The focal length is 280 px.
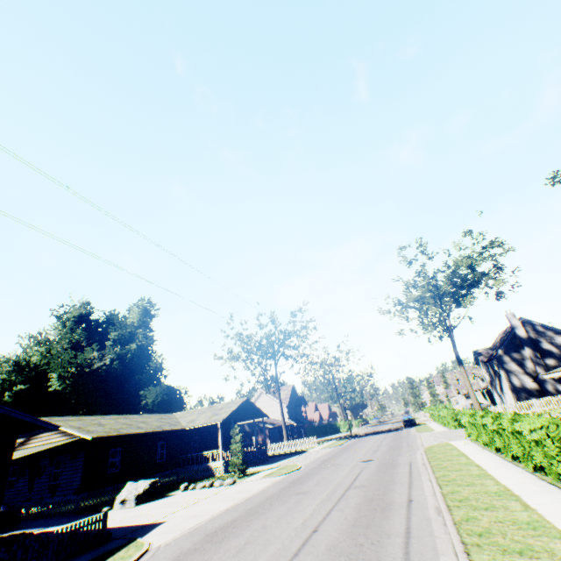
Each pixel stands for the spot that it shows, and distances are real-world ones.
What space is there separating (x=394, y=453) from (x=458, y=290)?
28201 millimetres

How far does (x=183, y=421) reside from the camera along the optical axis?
3095 centimetres

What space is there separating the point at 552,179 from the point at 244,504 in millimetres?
65612

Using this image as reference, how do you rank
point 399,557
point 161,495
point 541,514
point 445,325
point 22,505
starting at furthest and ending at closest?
point 445,325 > point 22,505 > point 161,495 > point 541,514 > point 399,557

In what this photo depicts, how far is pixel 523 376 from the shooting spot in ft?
123

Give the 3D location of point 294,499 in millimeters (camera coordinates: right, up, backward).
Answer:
(643, -9716, -12461)

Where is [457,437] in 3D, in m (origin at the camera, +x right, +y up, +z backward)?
(13.97, -12.45, -22.19)

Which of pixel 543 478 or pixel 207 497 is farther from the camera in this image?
pixel 207 497

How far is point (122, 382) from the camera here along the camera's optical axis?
41.7m

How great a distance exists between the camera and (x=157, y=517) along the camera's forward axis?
45.1 ft

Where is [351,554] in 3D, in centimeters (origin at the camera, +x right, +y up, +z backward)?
(168, -643, -658)

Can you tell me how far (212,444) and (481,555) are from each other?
3344cm

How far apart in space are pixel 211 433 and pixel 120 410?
56.4 ft

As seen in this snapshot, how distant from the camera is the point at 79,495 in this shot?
19203 millimetres

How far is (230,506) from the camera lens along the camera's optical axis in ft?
43.4

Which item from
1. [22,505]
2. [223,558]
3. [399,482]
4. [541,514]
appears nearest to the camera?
[541,514]

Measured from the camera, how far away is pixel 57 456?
2083 centimetres

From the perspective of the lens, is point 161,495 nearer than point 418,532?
No

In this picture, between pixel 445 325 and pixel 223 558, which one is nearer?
pixel 223 558

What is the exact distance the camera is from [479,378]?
51.1m

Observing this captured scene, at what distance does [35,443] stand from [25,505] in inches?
158

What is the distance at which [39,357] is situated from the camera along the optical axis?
4162 centimetres

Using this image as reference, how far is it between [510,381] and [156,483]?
143ft
